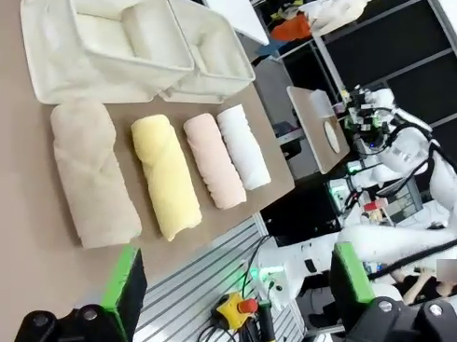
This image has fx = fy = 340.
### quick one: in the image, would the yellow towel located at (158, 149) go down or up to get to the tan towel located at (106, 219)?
down

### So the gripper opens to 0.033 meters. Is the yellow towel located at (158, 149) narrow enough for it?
no

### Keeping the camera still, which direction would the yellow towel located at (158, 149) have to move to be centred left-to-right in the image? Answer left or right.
right

